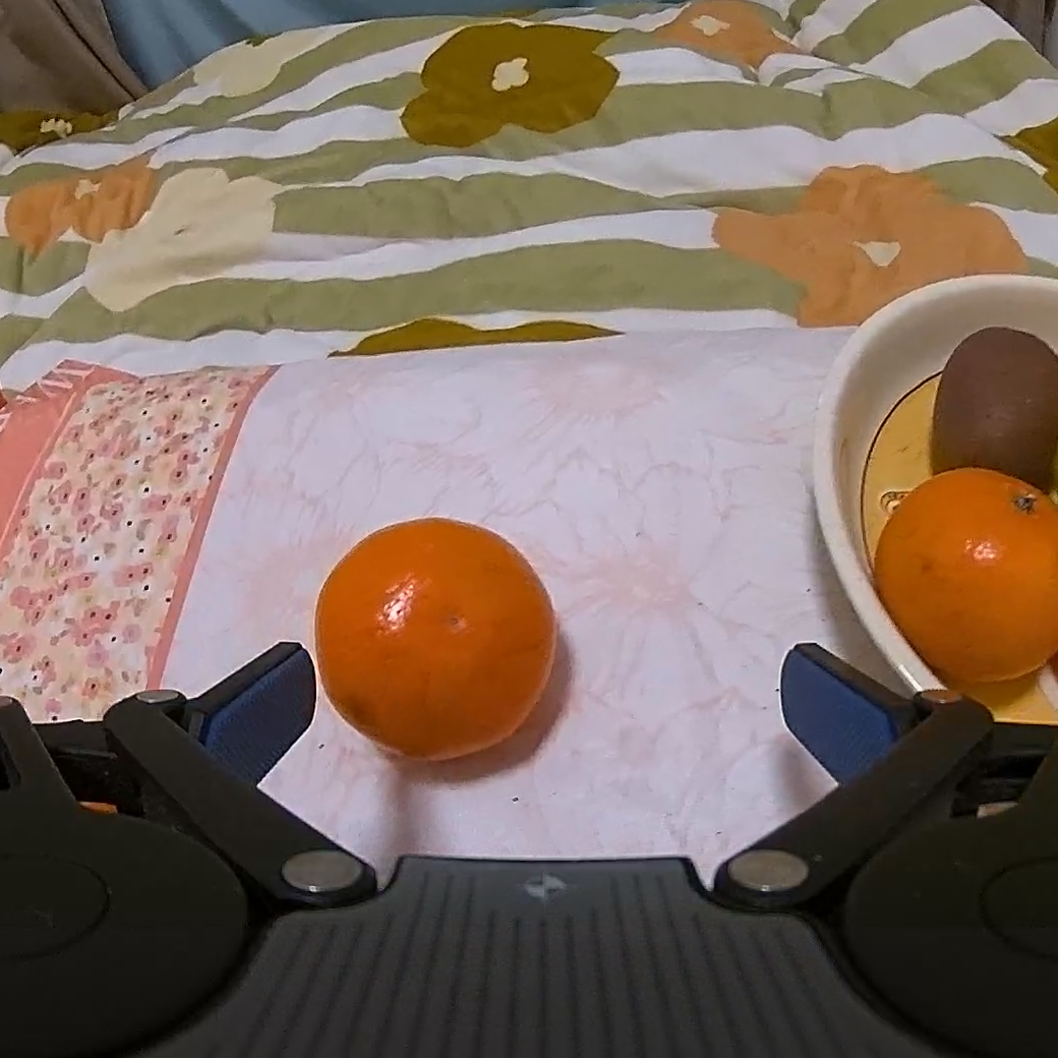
Operator: In the image, should the bowl located at (x=889, y=361) move up or down to reach the large orange located at (x=431, y=614)?
Options: down | up
Robot: down
Operator: For the large orange located at (x=431, y=614) to end up at the bowl located at (x=889, y=361), does it shift right or left?
Options: right | left
Robot: right
Operator: Looking at the gripper camera image, is the large orange located at (x=431, y=614) narrower than 8 cm?
Options: No | Yes
Robot: Yes
